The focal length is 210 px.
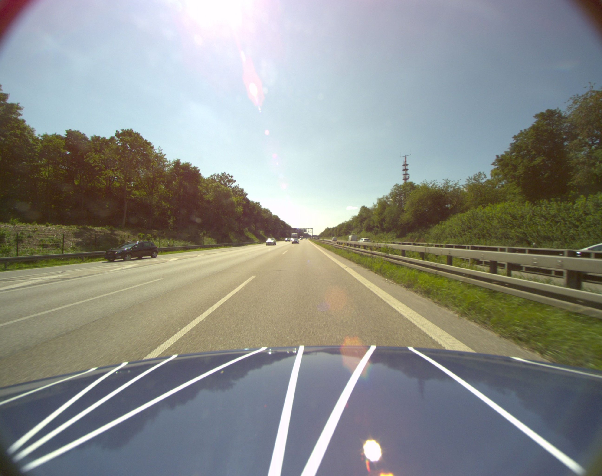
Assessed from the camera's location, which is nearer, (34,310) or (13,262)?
(34,310)

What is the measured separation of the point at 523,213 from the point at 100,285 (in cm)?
4016

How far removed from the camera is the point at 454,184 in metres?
55.6

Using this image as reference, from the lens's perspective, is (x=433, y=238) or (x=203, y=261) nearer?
(x=203, y=261)

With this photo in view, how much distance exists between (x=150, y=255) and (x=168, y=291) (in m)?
15.5

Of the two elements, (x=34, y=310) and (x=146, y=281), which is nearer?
(x=34, y=310)

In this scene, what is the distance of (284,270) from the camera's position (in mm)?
10684

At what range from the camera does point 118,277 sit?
10.0 metres

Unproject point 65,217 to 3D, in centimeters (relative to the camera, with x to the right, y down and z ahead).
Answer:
(-4243, -404, 3792)

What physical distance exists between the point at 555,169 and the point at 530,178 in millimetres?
2483

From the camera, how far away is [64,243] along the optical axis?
2016 cm

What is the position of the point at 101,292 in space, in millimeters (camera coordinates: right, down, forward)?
(-6681, 1728, 7052)

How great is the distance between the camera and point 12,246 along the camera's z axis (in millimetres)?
16871

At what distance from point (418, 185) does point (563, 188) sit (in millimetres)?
35550

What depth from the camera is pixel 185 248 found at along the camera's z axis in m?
28.8

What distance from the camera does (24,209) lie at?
118ft

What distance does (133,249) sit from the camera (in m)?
17.7

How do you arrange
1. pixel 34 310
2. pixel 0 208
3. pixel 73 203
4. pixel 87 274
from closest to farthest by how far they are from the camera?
pixel 34 310, pixel 87 274, pixel 0 208, pixel 73 203

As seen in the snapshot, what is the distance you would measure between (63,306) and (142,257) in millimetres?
15136

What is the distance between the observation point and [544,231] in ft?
75.5

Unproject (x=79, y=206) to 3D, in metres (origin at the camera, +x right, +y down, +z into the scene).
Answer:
(-40.23, -6.17, 38.10)

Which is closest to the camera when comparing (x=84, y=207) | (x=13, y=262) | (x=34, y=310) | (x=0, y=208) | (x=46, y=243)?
(x=34, y=310)

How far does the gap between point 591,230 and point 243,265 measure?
3124 centimetres
